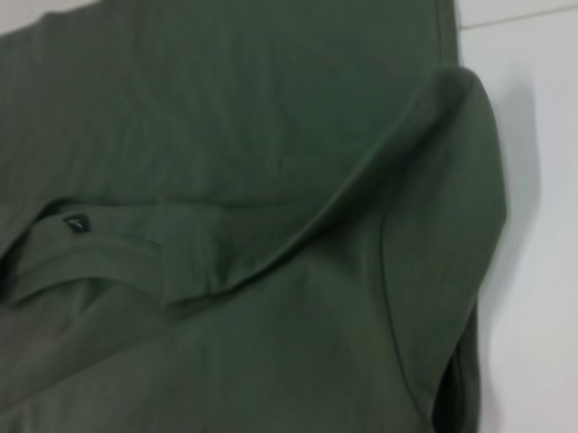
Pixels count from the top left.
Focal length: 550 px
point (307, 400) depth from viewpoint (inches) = 10.3
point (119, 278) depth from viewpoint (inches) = 13.8
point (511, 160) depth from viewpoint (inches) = 11.2
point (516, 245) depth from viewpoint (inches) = 10.4
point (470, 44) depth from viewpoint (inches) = 13.1
